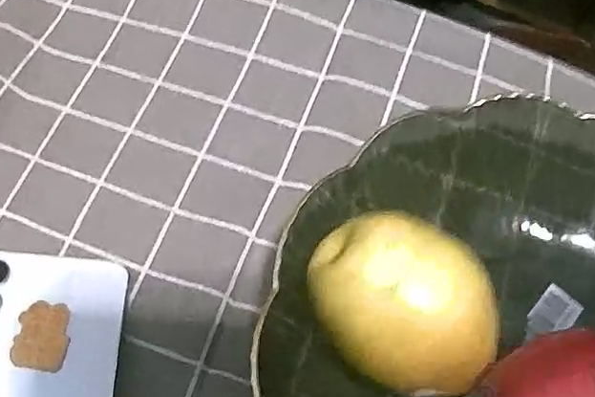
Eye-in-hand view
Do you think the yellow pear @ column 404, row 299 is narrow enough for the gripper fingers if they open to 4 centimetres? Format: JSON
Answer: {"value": false}
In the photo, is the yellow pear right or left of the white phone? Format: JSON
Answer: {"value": "right"}
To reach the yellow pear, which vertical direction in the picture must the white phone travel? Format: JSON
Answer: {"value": "up"}
